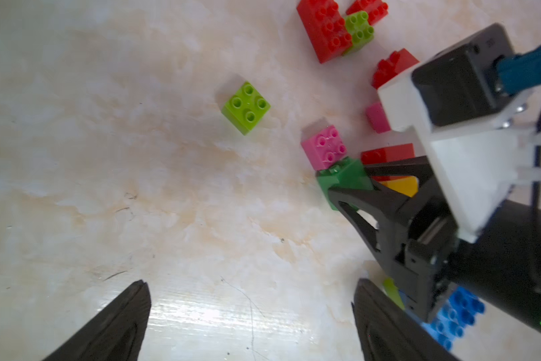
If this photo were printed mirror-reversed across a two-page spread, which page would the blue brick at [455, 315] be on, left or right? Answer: left
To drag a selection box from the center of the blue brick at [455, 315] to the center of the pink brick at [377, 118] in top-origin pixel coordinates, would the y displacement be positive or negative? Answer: negative
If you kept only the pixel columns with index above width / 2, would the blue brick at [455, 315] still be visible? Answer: yes
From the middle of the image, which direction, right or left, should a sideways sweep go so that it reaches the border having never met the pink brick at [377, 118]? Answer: left
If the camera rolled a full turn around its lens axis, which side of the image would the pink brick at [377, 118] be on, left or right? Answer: right
